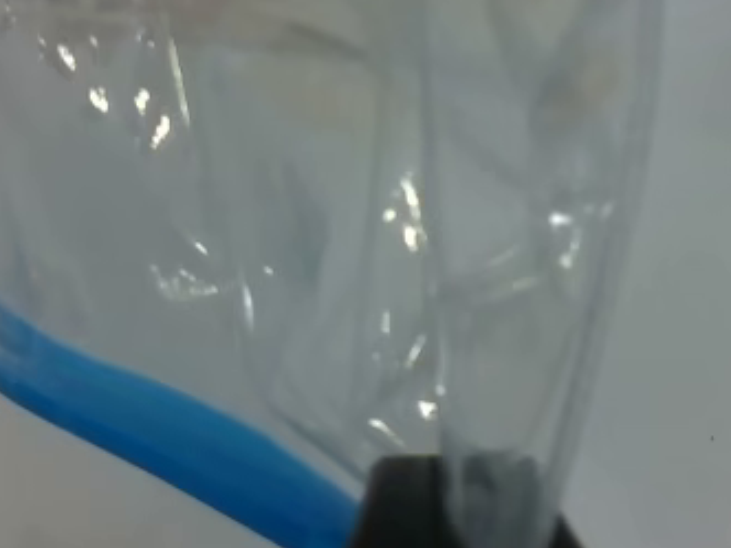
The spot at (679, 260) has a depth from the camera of 8.8 inches.
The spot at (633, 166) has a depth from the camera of 8.9 inches.
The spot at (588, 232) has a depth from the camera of 9.3 inches.
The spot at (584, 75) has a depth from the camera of 8.9 inches.
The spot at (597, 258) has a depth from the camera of 9.4 inches.
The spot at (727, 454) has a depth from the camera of 9.1 inches.
